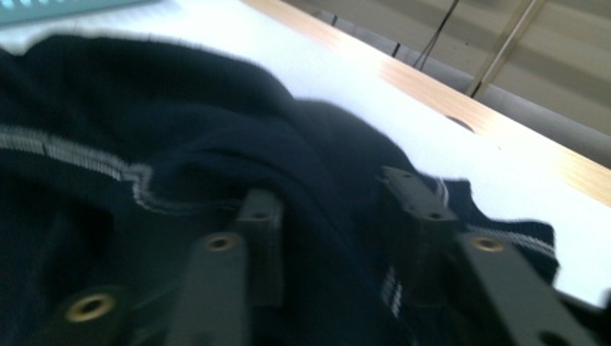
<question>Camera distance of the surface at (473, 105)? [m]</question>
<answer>about 0.388 m</answer>
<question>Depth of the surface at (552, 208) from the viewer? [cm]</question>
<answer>about 25.7 cm</answer>
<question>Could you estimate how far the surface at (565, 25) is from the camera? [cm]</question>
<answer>about 106.0 cm</answer>
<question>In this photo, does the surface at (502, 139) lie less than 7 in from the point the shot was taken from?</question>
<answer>no</answer>
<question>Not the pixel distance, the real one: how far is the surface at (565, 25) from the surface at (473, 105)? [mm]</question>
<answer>about 1045 mm</answer>
